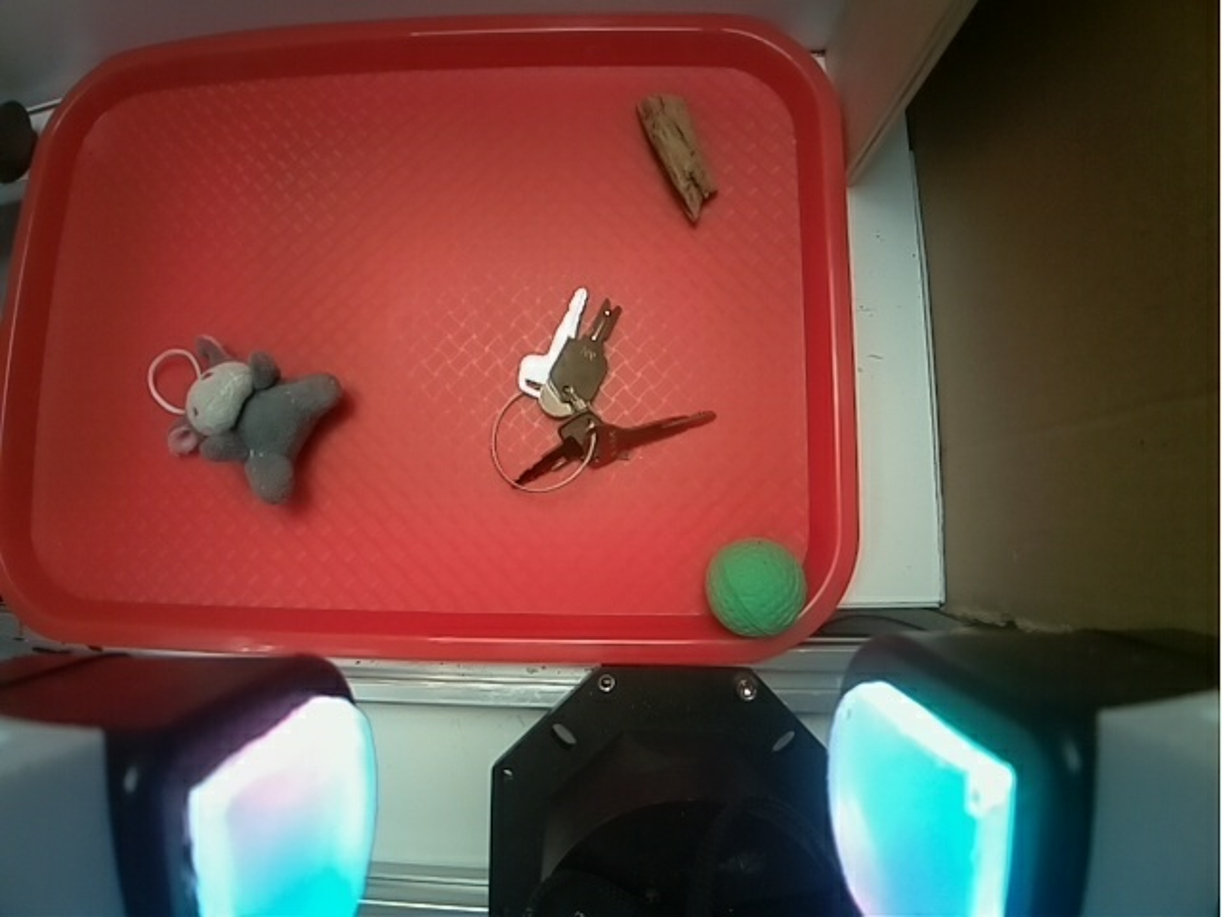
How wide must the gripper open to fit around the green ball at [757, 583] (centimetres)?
4.2 centimetres
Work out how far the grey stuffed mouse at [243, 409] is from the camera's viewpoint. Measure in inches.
11.0 inches
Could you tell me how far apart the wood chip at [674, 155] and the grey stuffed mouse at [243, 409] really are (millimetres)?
238 millimetres
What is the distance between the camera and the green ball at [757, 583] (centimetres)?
26.2 centimetres
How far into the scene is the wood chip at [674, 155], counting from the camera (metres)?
0.306 metres
